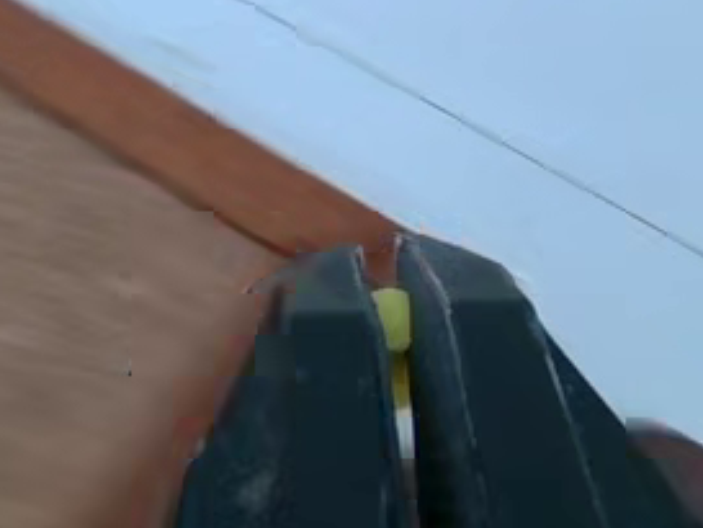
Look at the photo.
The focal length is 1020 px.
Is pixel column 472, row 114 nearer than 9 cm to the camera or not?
nope
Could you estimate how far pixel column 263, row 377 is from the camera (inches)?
~2.9 in
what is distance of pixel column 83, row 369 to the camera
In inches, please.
~6.0 in
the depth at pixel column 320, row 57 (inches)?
~8.6 in
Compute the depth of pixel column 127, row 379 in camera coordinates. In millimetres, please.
~154 mm
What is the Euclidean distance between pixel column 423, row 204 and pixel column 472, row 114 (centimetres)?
~3.0 cm
